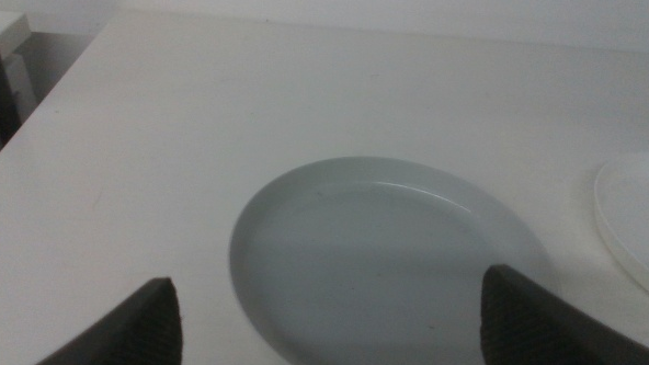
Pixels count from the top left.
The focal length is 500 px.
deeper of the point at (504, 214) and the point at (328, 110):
the point at (328, 110)
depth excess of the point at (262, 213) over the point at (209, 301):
0.053 metres
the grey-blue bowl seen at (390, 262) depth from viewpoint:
0.297 metres
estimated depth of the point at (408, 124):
0.432 metres
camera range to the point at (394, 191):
0.352 metres
